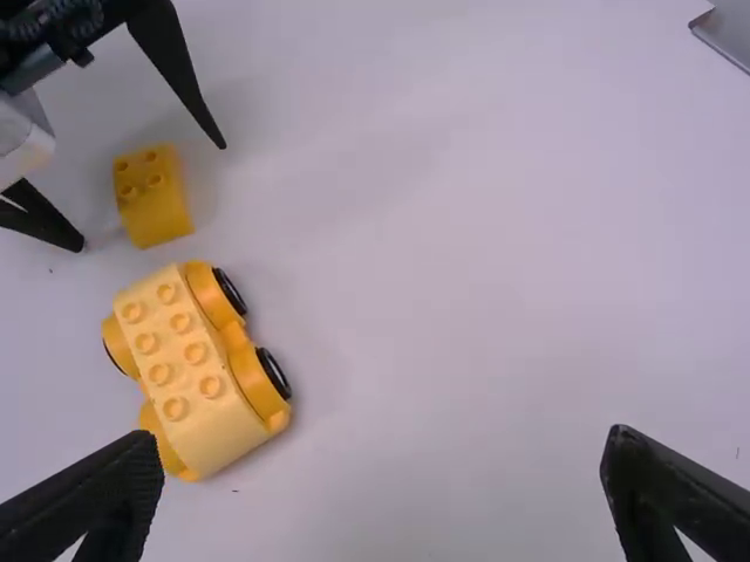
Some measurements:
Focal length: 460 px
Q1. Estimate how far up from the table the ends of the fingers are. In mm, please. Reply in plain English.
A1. The tips are 118 mm up.

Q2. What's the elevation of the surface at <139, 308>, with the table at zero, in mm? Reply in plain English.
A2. It's 42 mm up.

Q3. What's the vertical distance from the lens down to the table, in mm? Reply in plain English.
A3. The camera is at 219 mm.

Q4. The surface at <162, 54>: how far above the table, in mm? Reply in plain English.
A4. Its height is 79 mm.

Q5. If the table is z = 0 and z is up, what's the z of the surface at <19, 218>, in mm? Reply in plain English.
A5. It's 41 mm up.

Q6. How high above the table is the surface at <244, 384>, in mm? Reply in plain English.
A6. Its height is 33 mm.

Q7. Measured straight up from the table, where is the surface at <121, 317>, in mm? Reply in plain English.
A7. Its height is 40 mm.

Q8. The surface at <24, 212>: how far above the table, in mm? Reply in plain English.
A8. It's 39 mm up.

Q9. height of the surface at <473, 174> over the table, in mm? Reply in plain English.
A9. It's 0 mm up.

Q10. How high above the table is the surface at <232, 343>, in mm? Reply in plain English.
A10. It's 25 mm up.

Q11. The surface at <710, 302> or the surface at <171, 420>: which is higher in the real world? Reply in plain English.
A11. It's the surface at <171, 420>.

